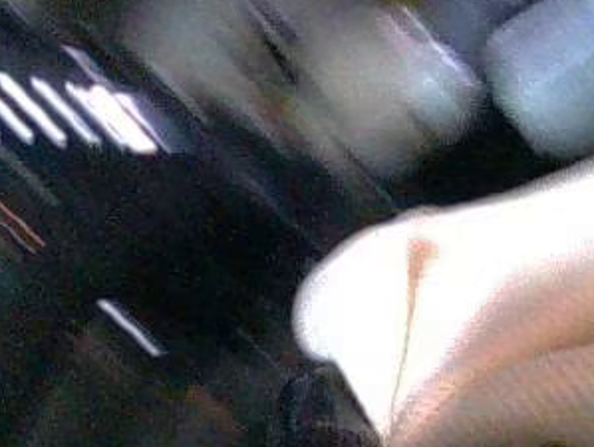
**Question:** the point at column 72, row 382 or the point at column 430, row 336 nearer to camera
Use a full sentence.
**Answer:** Between the point at column 72, row 382 and the point at column 430, row 336, the lens is nearest to the point at column 430, row 336.

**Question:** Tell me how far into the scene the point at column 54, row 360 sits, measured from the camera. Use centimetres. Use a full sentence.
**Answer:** In this image, the depth of the point at column 54, row 360 is roughly 41.3 cm.

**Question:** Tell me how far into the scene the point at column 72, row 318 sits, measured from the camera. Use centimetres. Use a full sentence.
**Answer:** The point at column 72, row 318 appears at a camera distance of 41.9 cm.

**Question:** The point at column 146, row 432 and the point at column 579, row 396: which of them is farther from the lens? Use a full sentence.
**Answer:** Between the point at column 146, row 432 and the point at column 579, row 396, the more distant from the lens is the point at column 146, row 432.

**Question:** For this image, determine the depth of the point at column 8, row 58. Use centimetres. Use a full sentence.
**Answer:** Looking through the camera, the point at column 8, row 58 is about 44.8 cm away.

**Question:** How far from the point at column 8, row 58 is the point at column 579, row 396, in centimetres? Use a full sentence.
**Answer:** From the point at column 579, row 396 to the point at column 8, row 58 it is 43.4 cm.

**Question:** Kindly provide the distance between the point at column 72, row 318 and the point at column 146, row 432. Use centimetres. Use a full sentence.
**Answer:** The point at column 146, row 432 lies at a distance from the point at column 72, row 318 of about 7.0 cm.

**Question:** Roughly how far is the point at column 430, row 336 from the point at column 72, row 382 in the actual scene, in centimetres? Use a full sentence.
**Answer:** The estimated distance from the point at column 72, row 382 to the point at column 430, row 336 is 36.7 cm.

